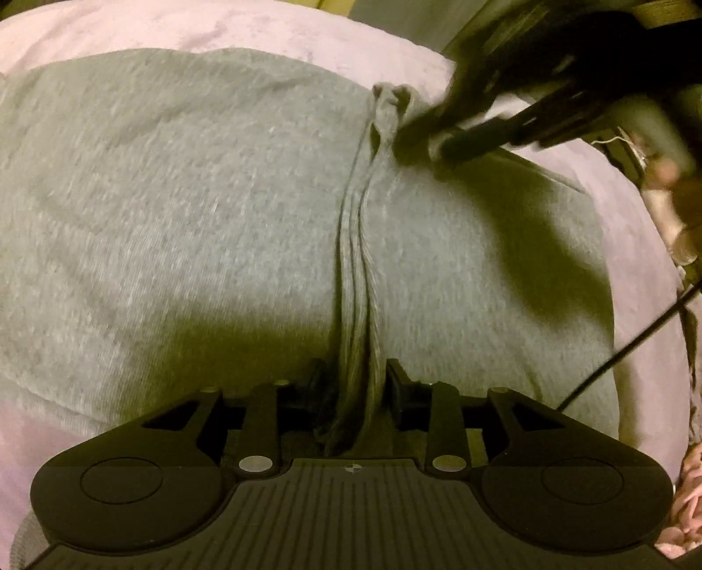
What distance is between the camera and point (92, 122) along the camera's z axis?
15.1cm

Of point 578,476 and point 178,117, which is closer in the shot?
point 578,476

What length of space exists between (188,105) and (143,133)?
1.44 inches

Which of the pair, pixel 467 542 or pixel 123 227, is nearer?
pixel 467 542

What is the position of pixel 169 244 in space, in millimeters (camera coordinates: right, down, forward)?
(-89, -23, 144)

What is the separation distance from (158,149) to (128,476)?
7.15 inches

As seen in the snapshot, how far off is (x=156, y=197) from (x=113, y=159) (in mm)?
49

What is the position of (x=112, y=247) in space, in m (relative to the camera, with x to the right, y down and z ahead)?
(-0.121, -0.022, 0.134)

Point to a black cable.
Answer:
[632,346]

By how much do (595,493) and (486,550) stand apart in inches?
1.04

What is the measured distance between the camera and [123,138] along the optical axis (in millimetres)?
155

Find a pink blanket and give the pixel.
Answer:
(175, 26)

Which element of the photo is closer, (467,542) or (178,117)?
(467,542)

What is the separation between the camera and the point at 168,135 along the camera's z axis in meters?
0.166

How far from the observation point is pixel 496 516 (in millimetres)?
42

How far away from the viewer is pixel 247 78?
195 millimetres

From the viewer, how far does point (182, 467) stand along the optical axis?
5.3cm

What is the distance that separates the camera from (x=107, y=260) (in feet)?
0.427

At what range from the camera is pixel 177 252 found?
14.3 centimetres
